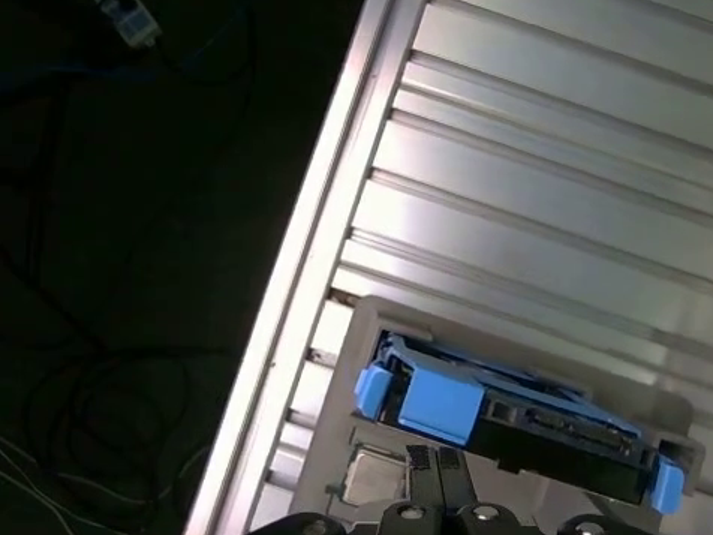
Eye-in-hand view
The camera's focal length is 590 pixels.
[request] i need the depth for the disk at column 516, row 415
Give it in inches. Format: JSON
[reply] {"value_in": 8.4}
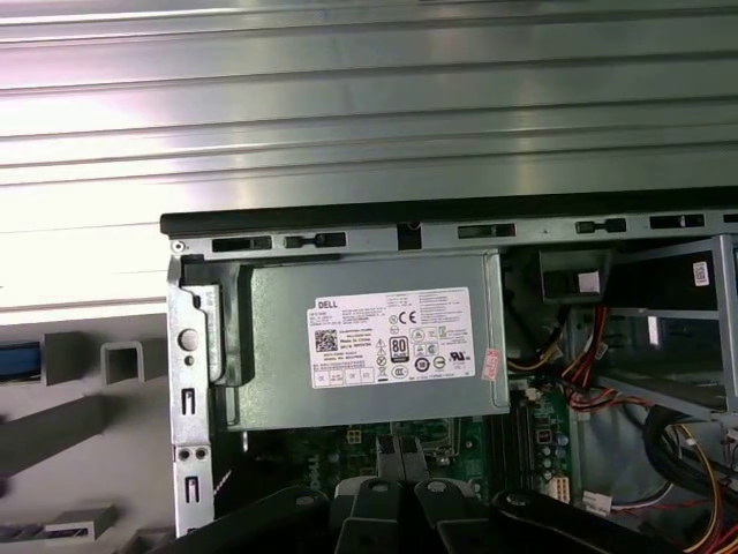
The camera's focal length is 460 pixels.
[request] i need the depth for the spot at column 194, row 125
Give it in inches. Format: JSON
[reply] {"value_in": 14.9}
